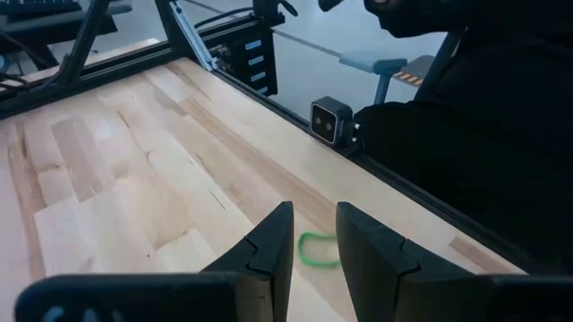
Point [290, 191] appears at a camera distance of 32 centimeters.
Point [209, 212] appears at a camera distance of 31 centimeters.
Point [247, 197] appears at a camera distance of 32 centimeters.
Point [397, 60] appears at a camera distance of 86 centimeters.
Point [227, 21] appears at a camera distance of 71 centimeters.
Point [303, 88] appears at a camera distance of 202 centimeters.
